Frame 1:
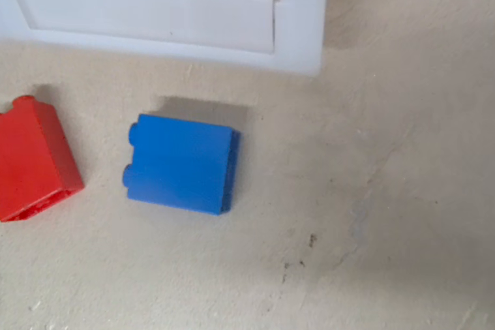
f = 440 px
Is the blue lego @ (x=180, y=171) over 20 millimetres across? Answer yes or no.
yes
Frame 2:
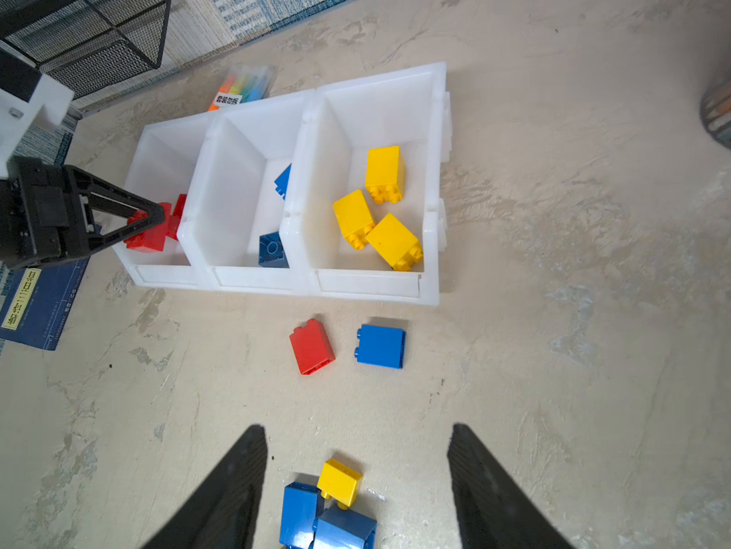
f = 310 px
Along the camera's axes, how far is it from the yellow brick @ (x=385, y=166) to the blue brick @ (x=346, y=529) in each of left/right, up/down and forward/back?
35 millimetres left; 271 millimetres down; 68 millimetres back
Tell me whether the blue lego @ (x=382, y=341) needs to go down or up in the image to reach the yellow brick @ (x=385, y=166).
up
